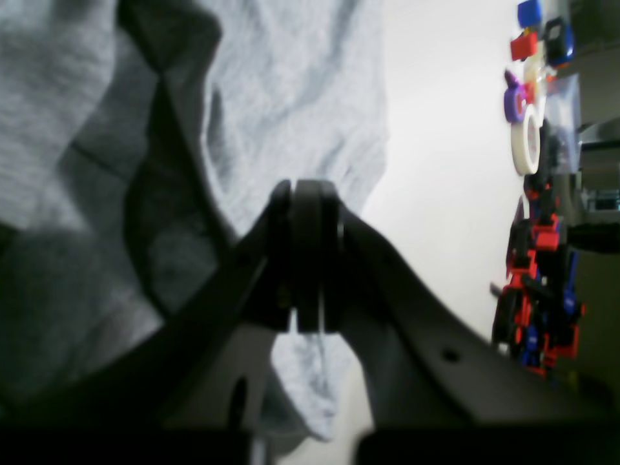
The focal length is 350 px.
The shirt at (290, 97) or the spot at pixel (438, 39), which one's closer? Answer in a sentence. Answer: Of the spot at pixel (438, 39) and the shirt at (290, 97), the shallower in depth is the shirt at (290, 97).
